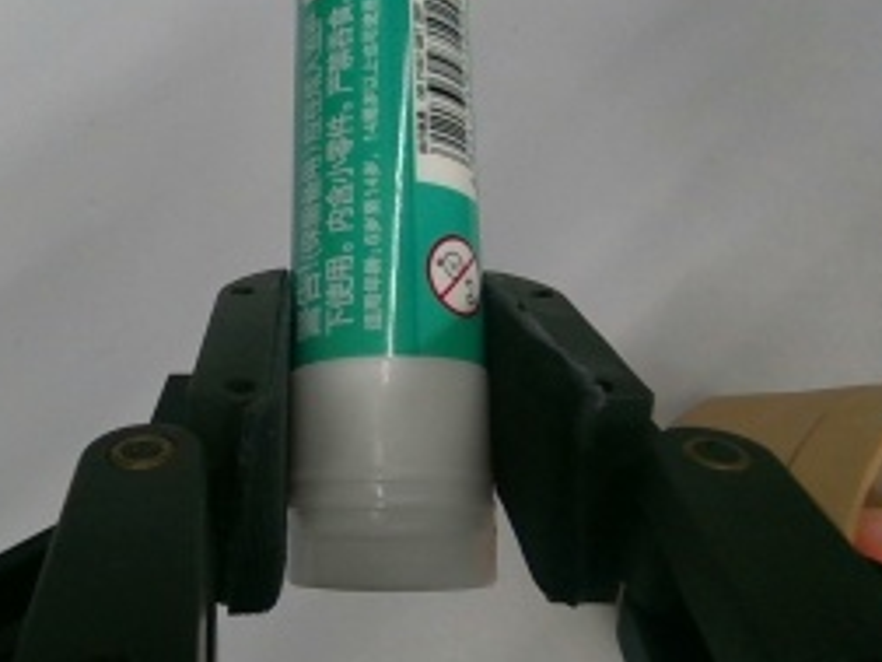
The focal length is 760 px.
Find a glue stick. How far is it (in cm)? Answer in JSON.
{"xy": [390, 478], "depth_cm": 7.7}
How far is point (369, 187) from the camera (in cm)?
8.4
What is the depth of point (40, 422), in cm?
18.9
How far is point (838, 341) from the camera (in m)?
0.252
